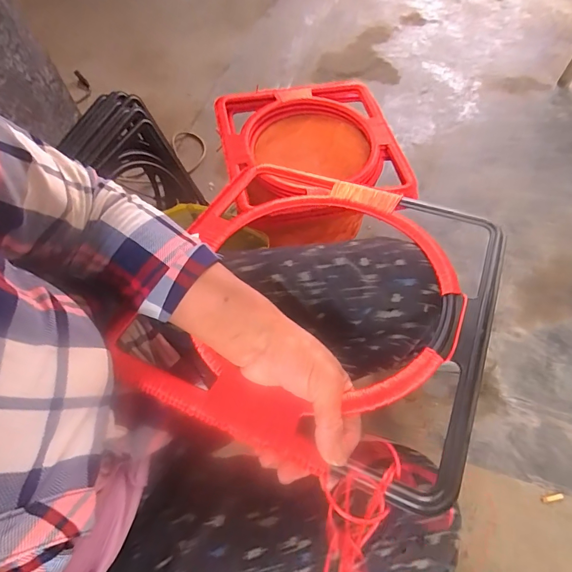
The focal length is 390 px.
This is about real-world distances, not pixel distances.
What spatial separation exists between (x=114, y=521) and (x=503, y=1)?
2026mm

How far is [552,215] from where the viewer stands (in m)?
1.040

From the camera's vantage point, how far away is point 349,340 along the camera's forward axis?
0.422 meters

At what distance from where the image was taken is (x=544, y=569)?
0.612 m

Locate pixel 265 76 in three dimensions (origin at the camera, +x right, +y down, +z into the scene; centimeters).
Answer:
(-7.3, -74.4, 137.5)

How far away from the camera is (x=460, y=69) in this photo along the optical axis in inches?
53.43

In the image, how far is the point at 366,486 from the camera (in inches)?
11.11

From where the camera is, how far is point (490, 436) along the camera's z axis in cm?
73.6

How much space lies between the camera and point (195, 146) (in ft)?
3.634

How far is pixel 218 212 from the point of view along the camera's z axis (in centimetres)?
46.8

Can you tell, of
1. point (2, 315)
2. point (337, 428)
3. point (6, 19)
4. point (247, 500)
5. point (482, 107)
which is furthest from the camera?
point (482, 107)

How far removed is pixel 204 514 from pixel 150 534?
4.3 cm

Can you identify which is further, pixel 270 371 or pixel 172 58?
pixel 172 58

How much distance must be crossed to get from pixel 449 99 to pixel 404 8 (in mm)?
628

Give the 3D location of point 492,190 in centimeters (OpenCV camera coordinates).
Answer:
(57.3, -26.5, 107.6)

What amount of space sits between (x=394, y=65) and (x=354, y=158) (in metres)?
0.870

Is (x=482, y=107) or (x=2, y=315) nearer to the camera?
(x=2, y=315)

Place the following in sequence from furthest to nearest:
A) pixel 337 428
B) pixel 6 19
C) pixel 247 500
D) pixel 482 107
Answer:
pixel 482 107 > pixel 6 19 > pixel 247 500 > pixel 337 428

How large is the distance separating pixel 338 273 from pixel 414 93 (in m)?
1.177

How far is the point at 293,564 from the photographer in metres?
0.310

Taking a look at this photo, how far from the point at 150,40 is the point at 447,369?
1.598 m

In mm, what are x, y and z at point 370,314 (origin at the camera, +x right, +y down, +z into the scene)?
(86, 29, 396)

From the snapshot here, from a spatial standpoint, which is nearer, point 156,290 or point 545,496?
point 156,290
